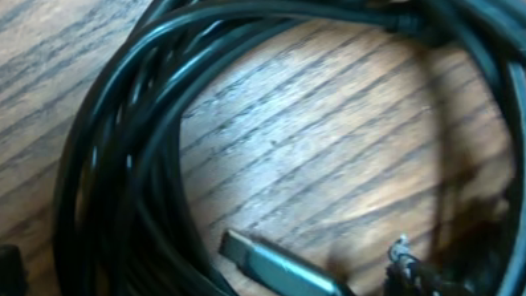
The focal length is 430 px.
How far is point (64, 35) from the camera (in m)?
0.110
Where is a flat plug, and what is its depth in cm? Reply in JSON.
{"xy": [282, 274], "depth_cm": 11.0}
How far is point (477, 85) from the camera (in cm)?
12.3
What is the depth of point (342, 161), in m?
0.116
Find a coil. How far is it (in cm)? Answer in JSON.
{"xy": [317, 120], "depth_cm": 11.6}
